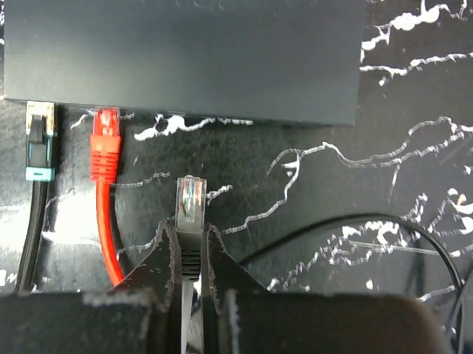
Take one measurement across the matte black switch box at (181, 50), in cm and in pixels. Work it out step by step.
Actual size: about 15.7 cm
Edge pixels: (4, 50), (359, 50)
Apparent size = 359 - 4 = 355 px
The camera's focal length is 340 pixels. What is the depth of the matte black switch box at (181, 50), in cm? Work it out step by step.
Distance = focal length * actual size / apparent size = 340 * 15.7 / 355 = 15.0 cm
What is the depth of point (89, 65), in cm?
14.3
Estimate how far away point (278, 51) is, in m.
0.154
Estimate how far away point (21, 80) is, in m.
0.140
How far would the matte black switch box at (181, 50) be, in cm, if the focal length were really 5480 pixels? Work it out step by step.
Distance = focal length * actual size / apparent size = 5480 * 15.7 / 355 = 242.4 cm
